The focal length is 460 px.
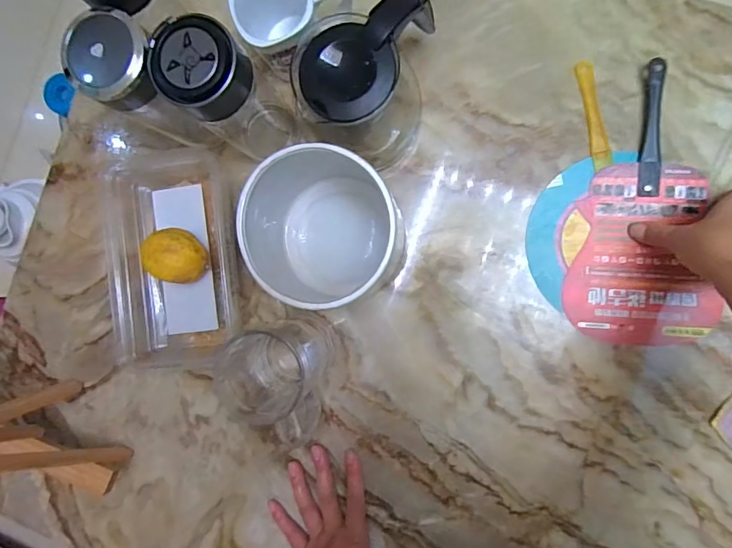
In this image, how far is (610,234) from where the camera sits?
46.4 centimetres

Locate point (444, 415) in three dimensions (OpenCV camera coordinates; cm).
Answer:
(8.2, 14.9, 48.6)

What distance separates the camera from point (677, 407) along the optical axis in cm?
45.7

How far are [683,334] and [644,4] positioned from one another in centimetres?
33.0

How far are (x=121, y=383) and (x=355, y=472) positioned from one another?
0.937 ft

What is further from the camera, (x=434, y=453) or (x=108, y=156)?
(x=108, y=156)

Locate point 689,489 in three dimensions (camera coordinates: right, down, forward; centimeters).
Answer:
(32.0, 21.4, 46.0)

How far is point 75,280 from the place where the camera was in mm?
538

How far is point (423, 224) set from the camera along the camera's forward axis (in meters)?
0.481

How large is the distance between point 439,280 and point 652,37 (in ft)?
1.051

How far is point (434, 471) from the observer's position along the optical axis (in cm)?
48.7

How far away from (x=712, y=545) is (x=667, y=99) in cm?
44.1

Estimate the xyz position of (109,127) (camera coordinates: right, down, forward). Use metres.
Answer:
(-0.298, -0.170, 0.538)

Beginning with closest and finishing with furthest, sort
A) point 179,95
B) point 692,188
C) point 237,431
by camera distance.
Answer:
point 179,95, point 692,188, point 237,431

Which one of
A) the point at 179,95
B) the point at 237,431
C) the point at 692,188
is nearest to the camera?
the point at 179,95

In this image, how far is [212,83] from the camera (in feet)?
1.090

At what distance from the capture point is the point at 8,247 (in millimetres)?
661

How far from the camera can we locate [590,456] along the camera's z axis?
0.467m

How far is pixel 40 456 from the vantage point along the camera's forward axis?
419 mm

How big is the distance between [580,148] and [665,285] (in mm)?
160

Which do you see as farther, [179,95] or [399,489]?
[399,489]

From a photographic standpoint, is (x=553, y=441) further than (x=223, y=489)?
No

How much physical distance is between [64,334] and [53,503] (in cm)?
20.0
